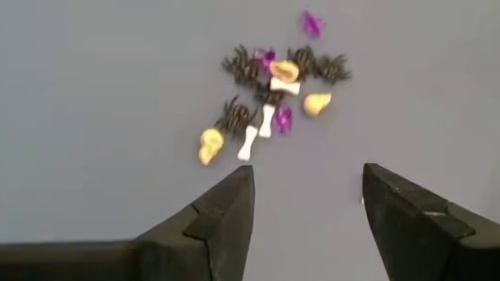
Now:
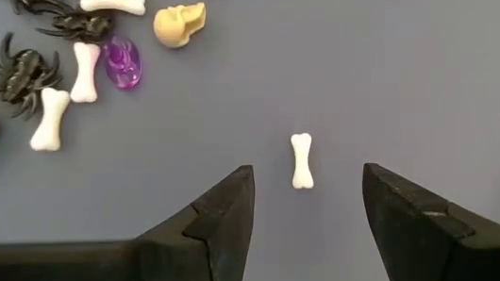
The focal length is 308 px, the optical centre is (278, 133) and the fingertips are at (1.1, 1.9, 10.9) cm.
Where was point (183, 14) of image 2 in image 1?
[321, 98]
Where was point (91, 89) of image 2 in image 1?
[269, 130]
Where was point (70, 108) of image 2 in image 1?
[255, 140]
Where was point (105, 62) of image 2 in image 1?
[276, 117]
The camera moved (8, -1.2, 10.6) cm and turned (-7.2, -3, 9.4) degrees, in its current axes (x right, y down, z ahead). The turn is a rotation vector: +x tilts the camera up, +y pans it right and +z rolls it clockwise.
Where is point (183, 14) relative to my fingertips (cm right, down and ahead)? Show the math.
Same point in image 1: (321, 98)
Lens distortion: small
Corrected for the turn = (321, 98) rotated by (7.2, 3, -9.4) degrees = (329, 50)
Disparity in x = 329 - 183 = 146 px
Pixels from centre = 329 - 278 = 51 px
Depth = (focal length * move right - pixels from centre * move ahead) / disparity = (308 * 8 - 51 * 10.6) / 146 = (2464 - 540.6) / 146 = 1923.4 / 146 = 13.2 cm
Right of the camera = (x - centre x) * depth / focal length = (183 - 278) * 13.2 / 308 = -4.1 cm
Down from the camera = (y - centre y) * depth / focal length = (14 - 133) * 13.2 / 308 = -5.1 cm
From the fingertips = (right, down, depth) - fingertips = (-4.1, -5.1, 13.2) - (1.1, 1.9, 10.9) = (-5.2, -7.0, 2.3) cm
Between the fingers? no
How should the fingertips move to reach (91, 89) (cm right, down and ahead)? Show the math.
Same point in image 1: (269, 130)
Lens distortion: small
Corrected for the turn = (269, 130) rotated by (7.2, 3, -9.4) degrees = (282, 91)
Disparity in x = 282 - 91 = 191 px
Pixels from centre = 282 - 278 = 4 px
Depth = (focal length * move right - pixels from centre * move ahead) / disparity = (308 * 8 - 4 * 10.6) / 191 = (2464 - 42.4) / 191 = 2421.6 / 191 = 12.7 cm
Right of the camera = (x - centre x) * depth / focal length = (91 - 278) * 12.7 / 308 = -7.7 cm
Down from the camera = (y - centre y) * depth / focal length = (89 - 133) * 12.7 / 308 = -1.8 cm
From the fingertips = (right, down, depth) - fingertips = (-7.7, -1.8, 12.7) - (1.1, 1.9, 10.9) = (-8.8, -3.7, 1.8) cm
Between the fingers? no
